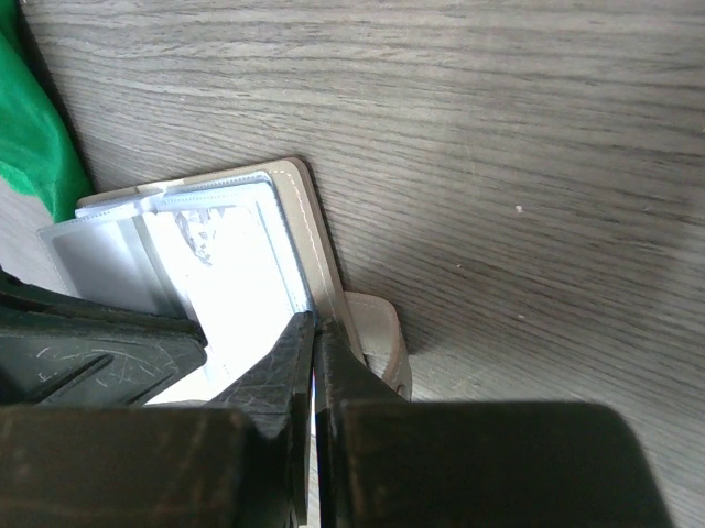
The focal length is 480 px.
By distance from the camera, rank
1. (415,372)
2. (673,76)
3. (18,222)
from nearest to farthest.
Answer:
(673,76) → (415,372) → (18,222)

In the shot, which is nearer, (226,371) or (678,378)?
(678,378)

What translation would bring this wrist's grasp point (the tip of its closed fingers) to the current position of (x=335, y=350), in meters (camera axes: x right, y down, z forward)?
(0.008, 0.000, -0.040)

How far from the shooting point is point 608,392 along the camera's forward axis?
10.3cm

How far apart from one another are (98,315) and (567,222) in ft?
0.552

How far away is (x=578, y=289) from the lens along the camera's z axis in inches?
3.84

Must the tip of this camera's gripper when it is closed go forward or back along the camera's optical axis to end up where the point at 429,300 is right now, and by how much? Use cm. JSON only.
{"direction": "back", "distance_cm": 2.5}

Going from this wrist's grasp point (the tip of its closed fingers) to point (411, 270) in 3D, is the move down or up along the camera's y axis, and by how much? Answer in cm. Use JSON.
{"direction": "up", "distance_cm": 1.8}

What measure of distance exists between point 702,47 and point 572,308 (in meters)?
0.050

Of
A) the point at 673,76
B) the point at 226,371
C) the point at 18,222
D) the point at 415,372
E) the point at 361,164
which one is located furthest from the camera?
the point at 18,222

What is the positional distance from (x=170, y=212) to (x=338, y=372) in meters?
0.099

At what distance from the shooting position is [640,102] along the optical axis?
0.254ft

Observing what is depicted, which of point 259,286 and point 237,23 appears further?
point 259,286

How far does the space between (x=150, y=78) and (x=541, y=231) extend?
0.135 metres

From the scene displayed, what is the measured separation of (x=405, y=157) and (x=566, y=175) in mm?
34

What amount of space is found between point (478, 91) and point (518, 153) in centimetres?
1.4

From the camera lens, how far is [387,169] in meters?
0.114

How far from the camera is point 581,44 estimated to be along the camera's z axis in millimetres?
79

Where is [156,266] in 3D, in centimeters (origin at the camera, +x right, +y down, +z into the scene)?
(-8.1, 0.1, 19.2)

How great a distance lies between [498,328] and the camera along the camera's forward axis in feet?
0.374

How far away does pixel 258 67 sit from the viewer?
12.5 centimetres

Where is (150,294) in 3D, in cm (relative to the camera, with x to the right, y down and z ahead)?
(-8.6, 1.3, 19.7)

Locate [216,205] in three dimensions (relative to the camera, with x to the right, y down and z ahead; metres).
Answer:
(-0.043, -0.018, 0.147)

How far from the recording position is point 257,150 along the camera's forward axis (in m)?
0.140

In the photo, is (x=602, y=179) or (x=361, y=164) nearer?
(x=602, y=179)

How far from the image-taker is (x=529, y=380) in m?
0.115

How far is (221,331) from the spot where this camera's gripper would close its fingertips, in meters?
0.047
